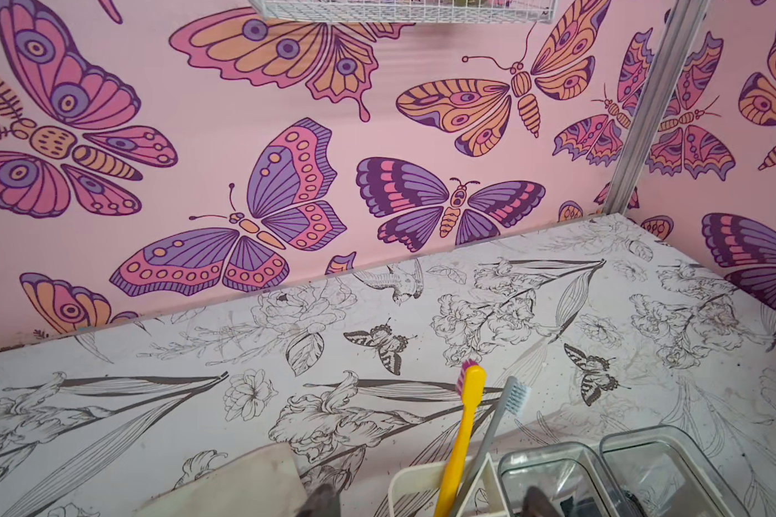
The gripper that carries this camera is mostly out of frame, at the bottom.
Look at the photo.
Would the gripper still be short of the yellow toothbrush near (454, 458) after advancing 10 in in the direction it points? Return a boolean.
false
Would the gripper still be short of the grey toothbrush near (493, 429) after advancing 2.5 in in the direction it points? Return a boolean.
true
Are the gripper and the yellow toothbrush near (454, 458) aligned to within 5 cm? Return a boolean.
false
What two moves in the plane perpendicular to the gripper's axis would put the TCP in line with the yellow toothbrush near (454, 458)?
right by 0.6 in / down by 4.3 in
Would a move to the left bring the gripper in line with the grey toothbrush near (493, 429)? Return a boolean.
false
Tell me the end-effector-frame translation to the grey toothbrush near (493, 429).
right by 1.6 in / down by 3.8 in / forward by 4.7 in
